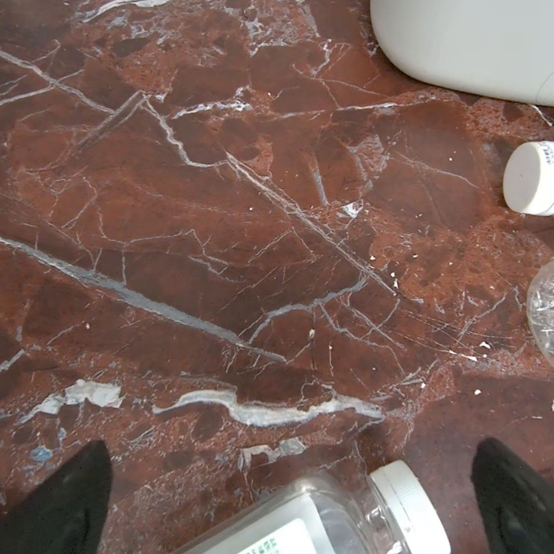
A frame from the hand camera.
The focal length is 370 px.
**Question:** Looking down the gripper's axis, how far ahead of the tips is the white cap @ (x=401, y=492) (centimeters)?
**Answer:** 3.8 centimeters.

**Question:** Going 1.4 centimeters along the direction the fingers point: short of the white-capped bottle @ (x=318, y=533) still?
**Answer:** Yes.

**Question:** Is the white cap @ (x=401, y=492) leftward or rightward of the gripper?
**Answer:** Right.

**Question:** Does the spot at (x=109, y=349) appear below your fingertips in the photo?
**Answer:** No.

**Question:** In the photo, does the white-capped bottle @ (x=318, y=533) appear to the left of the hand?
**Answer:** No.

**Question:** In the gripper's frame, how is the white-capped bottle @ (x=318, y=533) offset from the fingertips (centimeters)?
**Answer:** Right: 1.2 centimeters, then down: 7.7 centimeters, then forward: 2.6 centimeters.

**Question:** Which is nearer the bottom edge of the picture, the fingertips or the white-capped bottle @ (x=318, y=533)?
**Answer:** The white-capped bottle @ (x=318, y=533).

